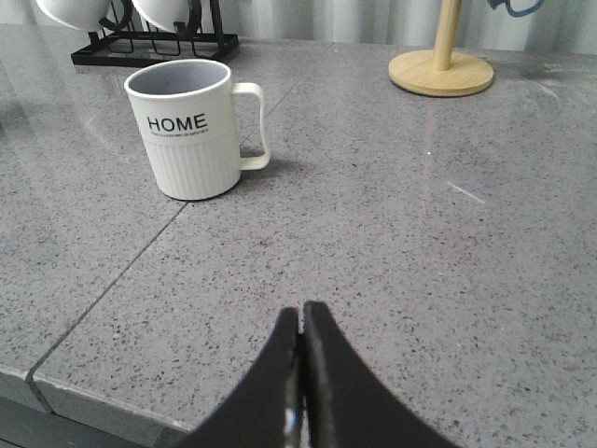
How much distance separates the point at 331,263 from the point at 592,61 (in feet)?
1.687

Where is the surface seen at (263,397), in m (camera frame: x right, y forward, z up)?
(-0.005, 0.074, -0.030)

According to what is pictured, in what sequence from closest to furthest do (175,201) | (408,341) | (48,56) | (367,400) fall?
(367,400), (408,341), (175,201), (48,56)

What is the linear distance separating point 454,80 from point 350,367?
0.529m

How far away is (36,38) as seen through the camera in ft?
2.680

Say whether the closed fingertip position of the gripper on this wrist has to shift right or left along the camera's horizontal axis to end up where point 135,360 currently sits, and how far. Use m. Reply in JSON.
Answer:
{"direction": "left", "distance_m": 0.096}

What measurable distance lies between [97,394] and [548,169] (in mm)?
389

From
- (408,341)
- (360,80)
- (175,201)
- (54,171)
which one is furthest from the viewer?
(360,80)

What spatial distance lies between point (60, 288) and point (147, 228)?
0.077m

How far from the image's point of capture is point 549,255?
322 mm

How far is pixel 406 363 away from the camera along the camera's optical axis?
0.259 metres

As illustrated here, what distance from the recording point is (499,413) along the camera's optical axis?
234 millimetres

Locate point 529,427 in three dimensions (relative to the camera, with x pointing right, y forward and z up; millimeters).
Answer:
(115, 228, -106)

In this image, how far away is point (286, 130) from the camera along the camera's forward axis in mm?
492

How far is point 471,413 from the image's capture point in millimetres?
235

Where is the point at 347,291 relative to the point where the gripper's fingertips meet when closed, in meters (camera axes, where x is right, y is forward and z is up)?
(0.031, 0.187, -0.020)

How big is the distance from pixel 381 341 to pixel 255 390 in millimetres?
209

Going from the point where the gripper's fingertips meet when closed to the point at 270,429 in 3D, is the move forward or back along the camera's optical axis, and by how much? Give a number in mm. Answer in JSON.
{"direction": "back", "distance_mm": 52}

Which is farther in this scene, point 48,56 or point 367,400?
point 48,56

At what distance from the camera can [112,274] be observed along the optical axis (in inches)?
12.88

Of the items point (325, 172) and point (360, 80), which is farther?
point (360, 80)

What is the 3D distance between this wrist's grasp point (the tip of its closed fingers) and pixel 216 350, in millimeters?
170

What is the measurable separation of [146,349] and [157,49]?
1.878ft

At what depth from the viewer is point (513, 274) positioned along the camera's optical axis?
30.9cm

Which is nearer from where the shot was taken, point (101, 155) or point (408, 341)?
point (408, 341)

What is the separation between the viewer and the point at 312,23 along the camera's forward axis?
0.762 m

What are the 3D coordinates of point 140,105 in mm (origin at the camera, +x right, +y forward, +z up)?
(-115, 342, 79)
